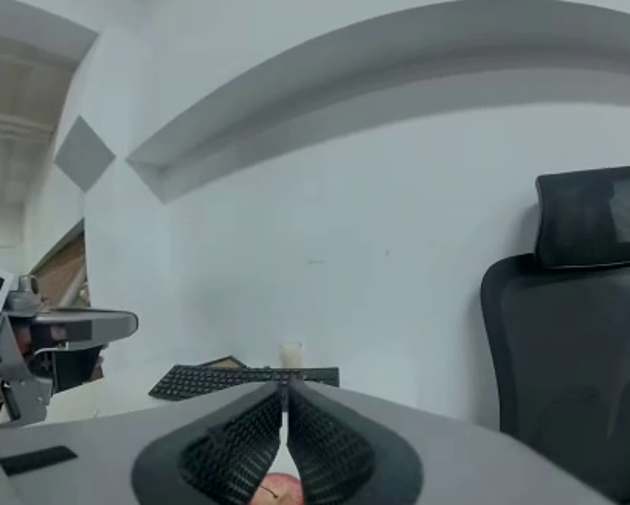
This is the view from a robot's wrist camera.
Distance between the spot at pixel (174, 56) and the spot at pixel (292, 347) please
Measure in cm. Roughly 99.2 cm
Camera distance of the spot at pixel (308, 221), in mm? Roughly 588 mm
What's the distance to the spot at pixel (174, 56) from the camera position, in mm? Roughly 576 mm
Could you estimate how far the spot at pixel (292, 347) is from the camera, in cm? Roughly 57.3 cm
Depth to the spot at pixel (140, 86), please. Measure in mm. Roughly 657 mm
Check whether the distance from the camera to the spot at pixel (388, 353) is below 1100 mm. Yes
